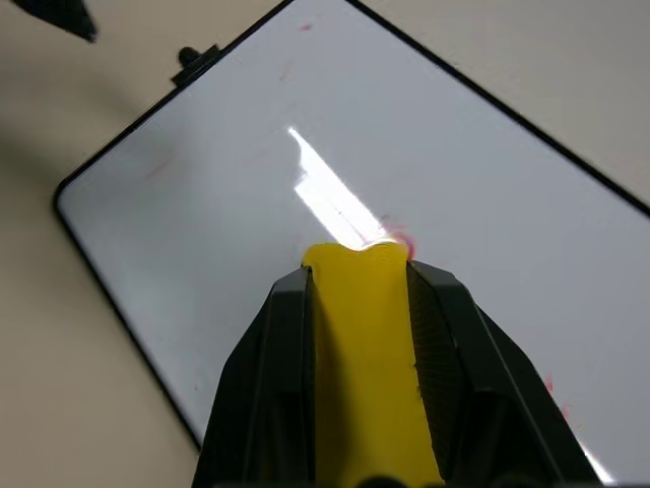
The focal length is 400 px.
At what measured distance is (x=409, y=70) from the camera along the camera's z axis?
19.9 cm

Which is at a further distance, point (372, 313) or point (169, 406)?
point (169, 406)

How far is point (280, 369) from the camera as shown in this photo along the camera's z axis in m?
0.065

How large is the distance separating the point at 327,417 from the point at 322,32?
195 mm

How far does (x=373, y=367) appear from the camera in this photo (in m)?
0.091

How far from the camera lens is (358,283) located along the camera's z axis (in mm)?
99

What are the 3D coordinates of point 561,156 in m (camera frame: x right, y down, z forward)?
(0.107, -0.039, 0.177)

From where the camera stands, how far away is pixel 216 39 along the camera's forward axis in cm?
22.6

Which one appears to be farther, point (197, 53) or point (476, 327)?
point (197, 53)

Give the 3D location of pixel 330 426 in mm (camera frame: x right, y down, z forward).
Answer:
(2, 40, 87)

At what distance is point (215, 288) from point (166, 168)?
70 millimetres

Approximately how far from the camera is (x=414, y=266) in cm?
9.6

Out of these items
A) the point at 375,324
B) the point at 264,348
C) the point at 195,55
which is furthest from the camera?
the point at 195,55

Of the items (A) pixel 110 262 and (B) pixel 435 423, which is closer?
(B) pixel 435 423

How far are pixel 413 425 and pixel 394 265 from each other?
0.121ft

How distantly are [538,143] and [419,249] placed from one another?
0.073m

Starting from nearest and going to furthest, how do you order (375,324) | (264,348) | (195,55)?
(264,348)
(375,324)
(195,55)

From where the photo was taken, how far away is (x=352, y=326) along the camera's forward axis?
0.311 ft

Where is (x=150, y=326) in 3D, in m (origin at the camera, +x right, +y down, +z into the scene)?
(-0.077, 0.038, 0.183)

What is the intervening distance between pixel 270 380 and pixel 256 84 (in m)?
0.182

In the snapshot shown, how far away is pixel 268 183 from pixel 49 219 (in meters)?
0.121

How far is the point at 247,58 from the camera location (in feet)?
0.702

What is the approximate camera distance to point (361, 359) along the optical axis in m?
0.092
